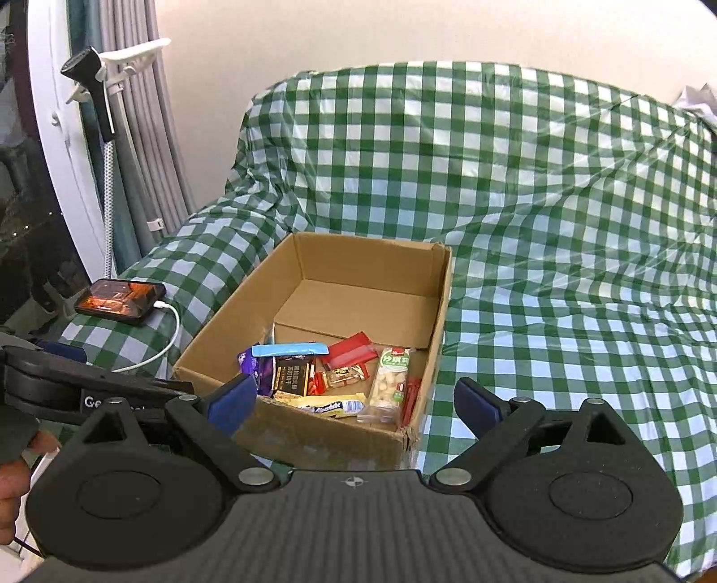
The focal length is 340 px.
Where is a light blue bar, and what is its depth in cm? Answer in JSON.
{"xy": [291, 349], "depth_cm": 46.7}
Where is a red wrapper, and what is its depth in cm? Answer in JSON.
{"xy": [352, 352], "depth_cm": 48.5}
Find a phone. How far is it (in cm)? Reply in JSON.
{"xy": [120, 301], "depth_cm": 39.6}
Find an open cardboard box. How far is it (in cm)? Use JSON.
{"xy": [314, 431], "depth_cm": 30.9}
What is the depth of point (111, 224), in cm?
67.2
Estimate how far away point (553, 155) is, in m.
0.554
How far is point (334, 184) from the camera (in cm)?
69.7
